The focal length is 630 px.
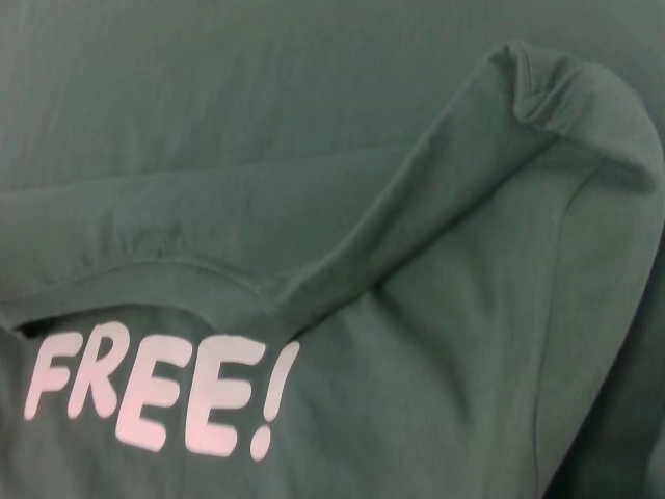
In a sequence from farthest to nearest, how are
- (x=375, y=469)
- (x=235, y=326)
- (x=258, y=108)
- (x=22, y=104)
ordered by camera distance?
(x=22, y=104), (x=258, y=108), (x=235, y=326), (x=375, y=469)

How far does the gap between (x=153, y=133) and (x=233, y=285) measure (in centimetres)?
14.0

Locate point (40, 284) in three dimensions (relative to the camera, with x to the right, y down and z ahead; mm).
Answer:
(-178, 20, 380)

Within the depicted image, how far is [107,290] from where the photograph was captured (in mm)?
348

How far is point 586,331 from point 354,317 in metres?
0.09

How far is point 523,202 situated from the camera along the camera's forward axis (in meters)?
0.24

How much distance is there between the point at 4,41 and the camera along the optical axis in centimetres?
50.9

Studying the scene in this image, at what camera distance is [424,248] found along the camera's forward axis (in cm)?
25.4

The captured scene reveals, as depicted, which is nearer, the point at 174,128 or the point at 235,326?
the point at 235,326

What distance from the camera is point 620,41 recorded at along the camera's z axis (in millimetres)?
253

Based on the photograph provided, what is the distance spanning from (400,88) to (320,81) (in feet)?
0.16

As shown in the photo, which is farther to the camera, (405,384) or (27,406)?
(27,406)

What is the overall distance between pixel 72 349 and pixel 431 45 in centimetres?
24.6

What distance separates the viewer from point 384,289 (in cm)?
25.7

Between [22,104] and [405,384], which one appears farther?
[22,104]

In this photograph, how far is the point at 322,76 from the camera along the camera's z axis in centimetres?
32.7

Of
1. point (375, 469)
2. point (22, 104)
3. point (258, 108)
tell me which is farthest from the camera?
point (22, 104)

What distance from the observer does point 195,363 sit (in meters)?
0.30

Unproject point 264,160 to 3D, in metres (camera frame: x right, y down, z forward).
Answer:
(-0.038, -0.047, 0.325)

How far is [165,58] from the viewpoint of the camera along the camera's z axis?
0.40 metres

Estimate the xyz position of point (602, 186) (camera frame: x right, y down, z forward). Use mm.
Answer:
(94, -23, 227)

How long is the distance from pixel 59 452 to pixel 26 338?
8.1cm

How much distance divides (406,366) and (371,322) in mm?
24
